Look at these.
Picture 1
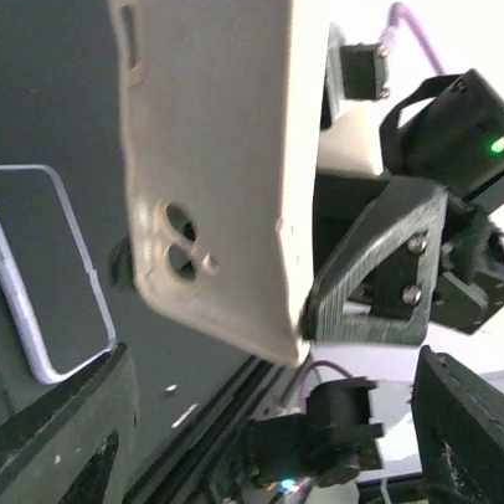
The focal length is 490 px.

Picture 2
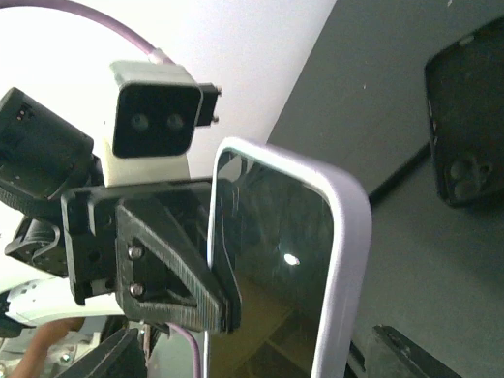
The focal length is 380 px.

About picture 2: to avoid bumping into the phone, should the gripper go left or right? Left.
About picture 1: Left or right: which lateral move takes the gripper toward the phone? Left.
